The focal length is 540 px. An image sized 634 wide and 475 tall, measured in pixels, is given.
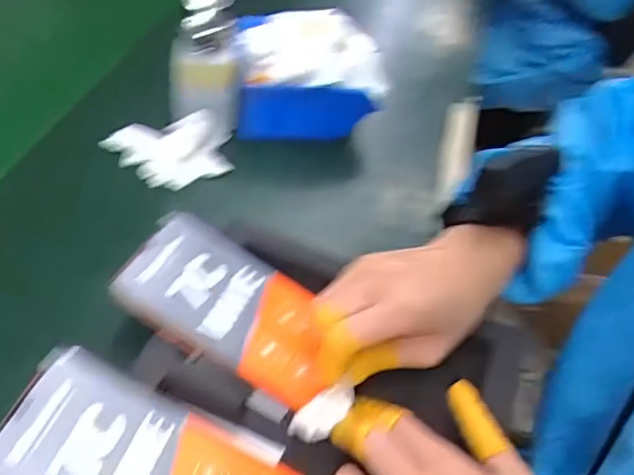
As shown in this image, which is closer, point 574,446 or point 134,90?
point 574,446

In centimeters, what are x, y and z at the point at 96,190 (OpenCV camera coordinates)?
(-18.4, -3.9, 43.6)

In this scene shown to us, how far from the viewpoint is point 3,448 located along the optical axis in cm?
26.3

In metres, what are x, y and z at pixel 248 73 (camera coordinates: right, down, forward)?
(-0.060, -0.143, 0.463)

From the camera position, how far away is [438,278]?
33.0 cm

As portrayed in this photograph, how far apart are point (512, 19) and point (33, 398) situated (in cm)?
91.1

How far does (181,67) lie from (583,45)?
77.3 centimetres

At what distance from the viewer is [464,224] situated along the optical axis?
384 millimetres

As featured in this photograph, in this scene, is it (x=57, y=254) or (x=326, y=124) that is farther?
(x=326, y=124)

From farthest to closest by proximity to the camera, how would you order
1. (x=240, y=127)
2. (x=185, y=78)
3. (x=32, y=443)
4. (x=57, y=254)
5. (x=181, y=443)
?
(x=240, y=127) → (x=185, y=78) → (x=57, y=254) → (x=181, y=443) → (x=32, y=443)

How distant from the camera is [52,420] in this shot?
0.910ft

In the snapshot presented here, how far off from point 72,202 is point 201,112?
14.0 cm

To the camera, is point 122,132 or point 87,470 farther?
point 122,132

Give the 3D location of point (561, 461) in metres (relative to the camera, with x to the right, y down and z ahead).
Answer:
(0.151, 0.139, 0.365)

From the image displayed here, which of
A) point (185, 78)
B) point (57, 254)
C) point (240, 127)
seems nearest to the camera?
point (57, 254)

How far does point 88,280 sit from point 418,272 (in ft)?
0.781

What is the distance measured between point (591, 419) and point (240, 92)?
349mm

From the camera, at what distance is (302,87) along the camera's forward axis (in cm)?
47.0

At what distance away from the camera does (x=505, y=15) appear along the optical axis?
0.912 meters

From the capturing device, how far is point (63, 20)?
2.959ft

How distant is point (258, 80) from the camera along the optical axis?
0.464 meters

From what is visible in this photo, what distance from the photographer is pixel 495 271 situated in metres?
0.354

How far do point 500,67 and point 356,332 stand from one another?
0.811 meters
